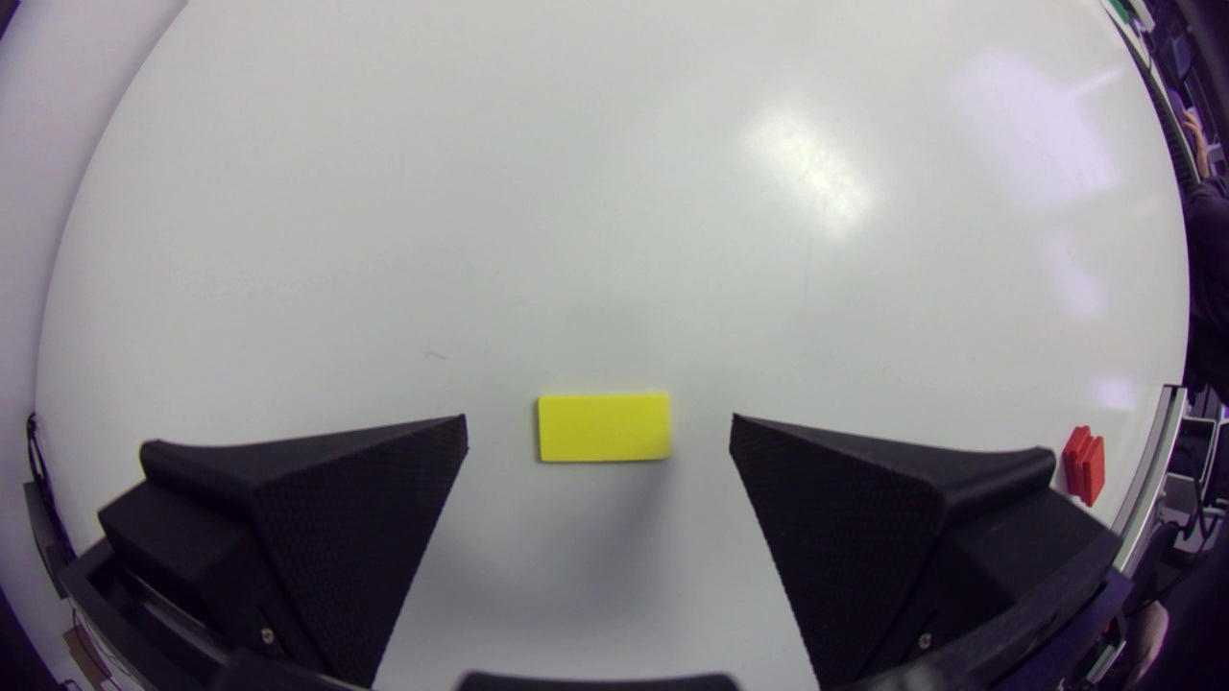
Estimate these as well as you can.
A ruler laid along the yellow brick would read about 4 cm.
